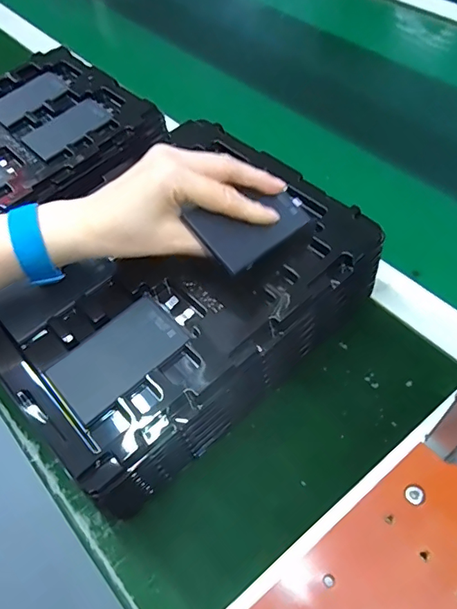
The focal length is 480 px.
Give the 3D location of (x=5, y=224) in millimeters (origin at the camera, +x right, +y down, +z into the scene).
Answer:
(-149, -53, 323)

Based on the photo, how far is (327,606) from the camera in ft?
0.695

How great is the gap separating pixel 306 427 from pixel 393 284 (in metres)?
0.157

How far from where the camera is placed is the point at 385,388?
14.99 inches

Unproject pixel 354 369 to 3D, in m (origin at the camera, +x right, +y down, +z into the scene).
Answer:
(0.103, 0.053, 0.393)

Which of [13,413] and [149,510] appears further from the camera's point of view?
[13,413]

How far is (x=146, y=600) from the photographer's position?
31.4 cm

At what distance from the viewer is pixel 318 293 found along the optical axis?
342mm

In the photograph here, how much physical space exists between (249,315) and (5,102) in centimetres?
41.7

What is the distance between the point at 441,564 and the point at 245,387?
175 mm

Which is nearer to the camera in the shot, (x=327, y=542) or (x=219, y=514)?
(x=327, y=542)

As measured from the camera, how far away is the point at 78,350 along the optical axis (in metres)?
0.333

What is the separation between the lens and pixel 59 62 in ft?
1.916

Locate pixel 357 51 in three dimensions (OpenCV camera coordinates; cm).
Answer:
(22.9, -44.9, 85.8)

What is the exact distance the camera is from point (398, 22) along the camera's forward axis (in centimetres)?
108.6

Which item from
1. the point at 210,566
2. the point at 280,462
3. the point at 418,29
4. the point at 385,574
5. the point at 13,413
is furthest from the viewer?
the point at 418,29

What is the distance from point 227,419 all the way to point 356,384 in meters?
0.109

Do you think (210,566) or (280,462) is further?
(280,462)

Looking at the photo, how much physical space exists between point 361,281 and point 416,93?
2.099ft

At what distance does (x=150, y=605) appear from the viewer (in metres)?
0.312

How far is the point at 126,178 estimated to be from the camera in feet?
1.082

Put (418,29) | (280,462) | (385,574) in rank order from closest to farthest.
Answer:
(385,574)
(280,462)
(418,29)

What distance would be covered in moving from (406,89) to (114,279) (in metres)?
0.735
